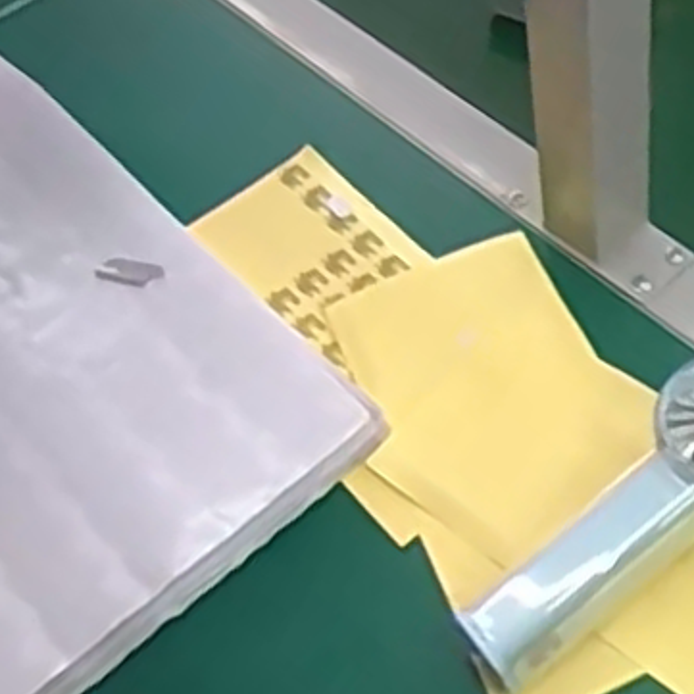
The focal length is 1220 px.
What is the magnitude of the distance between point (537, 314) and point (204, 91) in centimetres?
47.2

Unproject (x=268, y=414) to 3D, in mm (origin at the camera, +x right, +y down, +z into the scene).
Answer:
(-33, 28, 553)

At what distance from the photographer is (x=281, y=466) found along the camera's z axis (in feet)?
1.786

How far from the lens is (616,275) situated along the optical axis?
0.581 m

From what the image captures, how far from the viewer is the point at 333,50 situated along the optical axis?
978 millimetres

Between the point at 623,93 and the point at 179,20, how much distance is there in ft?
1.503

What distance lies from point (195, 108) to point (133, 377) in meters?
0.417

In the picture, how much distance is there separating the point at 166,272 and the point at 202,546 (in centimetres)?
14.2

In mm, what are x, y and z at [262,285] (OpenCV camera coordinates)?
(-40, -31, 612)

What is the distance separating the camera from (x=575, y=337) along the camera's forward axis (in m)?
0.550

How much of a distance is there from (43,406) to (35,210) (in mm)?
103

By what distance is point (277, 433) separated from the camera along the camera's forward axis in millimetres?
549

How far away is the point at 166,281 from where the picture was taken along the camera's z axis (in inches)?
23.51

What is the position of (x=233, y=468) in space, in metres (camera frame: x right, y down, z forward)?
(-0.048, 0.051, 0.552)

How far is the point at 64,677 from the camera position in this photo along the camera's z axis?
1.651 feet

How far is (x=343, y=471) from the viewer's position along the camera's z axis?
0.536m

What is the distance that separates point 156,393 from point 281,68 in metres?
0.455

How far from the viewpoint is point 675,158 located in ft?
4.953
